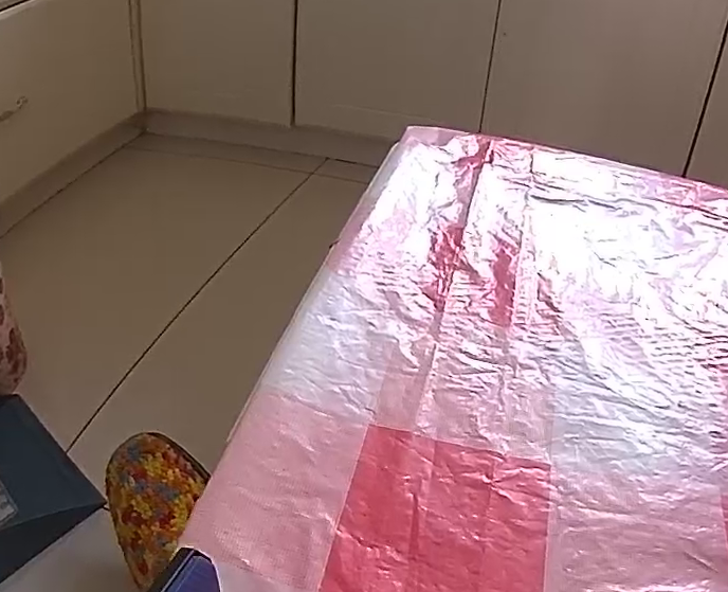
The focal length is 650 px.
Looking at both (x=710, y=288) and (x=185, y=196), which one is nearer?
(x=710, y=288)

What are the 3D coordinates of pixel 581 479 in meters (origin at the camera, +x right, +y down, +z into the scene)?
(0.062, 0.052, 0.175)

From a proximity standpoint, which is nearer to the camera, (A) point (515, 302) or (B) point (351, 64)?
(A) point (515, 302)

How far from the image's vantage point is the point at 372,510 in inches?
6.46

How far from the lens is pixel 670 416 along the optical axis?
0.641 ft

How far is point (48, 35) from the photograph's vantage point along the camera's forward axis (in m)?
1.021

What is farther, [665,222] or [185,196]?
[185,196]

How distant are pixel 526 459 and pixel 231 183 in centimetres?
112.4

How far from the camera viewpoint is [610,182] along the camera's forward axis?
1.053 ft

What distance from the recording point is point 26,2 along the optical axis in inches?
37.27

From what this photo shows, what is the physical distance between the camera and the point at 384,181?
0.293 meters

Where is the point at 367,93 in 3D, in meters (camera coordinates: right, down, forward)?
(-0.002, -0.375, 1.175)

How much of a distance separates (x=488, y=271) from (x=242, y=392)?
1.991 ft

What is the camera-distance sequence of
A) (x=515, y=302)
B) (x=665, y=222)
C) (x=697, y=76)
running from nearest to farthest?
(x=515, y=302) → (x=665, y=222) → (x=697, y=76)

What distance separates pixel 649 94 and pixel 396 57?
1.448 ft

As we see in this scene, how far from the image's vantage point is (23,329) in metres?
0.896

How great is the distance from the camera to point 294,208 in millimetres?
1155

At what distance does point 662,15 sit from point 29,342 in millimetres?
1082

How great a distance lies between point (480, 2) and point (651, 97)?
32.5cm

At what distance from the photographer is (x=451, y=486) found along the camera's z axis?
0.172 metres

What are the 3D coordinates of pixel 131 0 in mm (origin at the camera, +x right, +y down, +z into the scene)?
(-498, -612, 1196)

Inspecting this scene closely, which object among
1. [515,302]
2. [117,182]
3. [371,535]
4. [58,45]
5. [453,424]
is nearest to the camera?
[371,535]

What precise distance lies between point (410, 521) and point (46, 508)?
619mm
